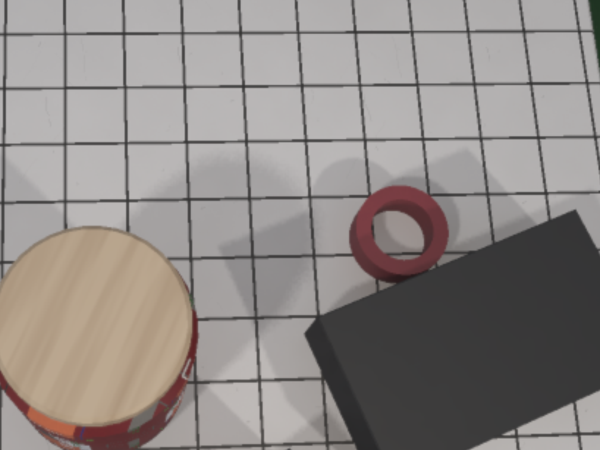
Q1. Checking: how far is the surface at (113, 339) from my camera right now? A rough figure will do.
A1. 16 in

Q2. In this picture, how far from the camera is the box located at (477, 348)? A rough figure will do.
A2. 20 in

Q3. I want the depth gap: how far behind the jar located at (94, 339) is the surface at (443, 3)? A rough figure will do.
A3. 8 in

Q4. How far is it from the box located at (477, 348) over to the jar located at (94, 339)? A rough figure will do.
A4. 8 in

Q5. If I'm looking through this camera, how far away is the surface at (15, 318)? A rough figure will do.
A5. 16 in

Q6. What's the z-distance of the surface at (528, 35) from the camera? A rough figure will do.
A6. 24 in

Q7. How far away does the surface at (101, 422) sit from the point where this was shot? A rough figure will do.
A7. 15 in

